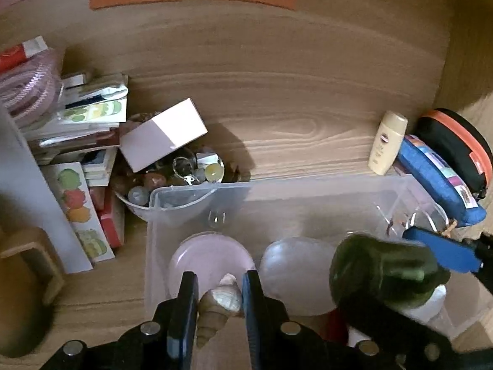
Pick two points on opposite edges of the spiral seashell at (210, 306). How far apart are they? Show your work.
Actual size ≈ 1.7 cm
Edge pixels: (201, 297), (226, 323)
Apparent size = √((226 − 201)² + (323 − 297)²) = 36 px
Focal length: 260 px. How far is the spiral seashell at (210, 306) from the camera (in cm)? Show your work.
Depth = focal length × actual size / apparent size = 260 × 1.7 / 36 = 12.3 cm
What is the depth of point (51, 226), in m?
0.17
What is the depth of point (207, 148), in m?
0.26
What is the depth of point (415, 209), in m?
0.21
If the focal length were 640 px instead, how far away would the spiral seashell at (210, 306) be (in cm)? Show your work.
Depth = focal length × actual size / apparent size = 640 × 1.7 / 36 = 30.2 cm
